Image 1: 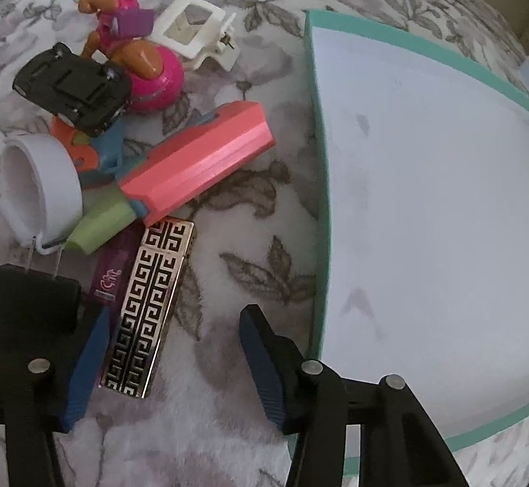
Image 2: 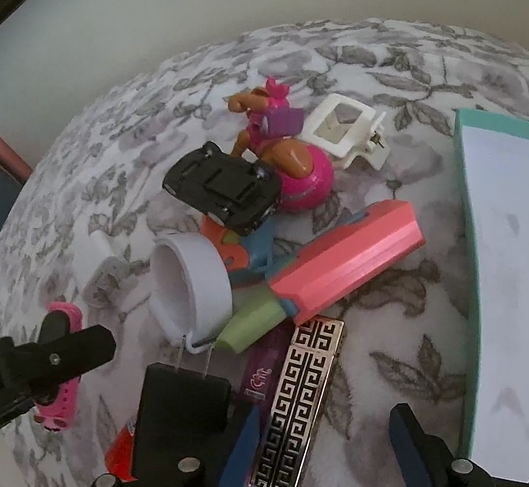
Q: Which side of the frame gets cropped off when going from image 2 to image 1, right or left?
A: left
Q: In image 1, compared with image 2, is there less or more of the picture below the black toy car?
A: more
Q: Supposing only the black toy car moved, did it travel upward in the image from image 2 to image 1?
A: yes
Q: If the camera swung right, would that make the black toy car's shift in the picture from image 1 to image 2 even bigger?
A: no
